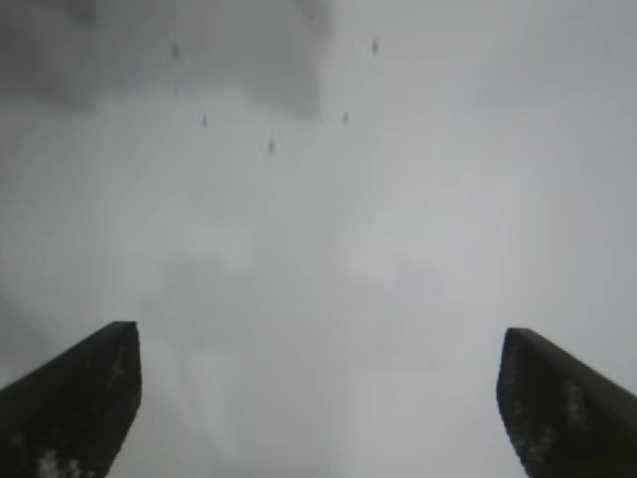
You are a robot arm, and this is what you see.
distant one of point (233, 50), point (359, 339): Point (359, 339).
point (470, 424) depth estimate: 307mm.
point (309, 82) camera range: 245mm.
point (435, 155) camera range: 257mm.
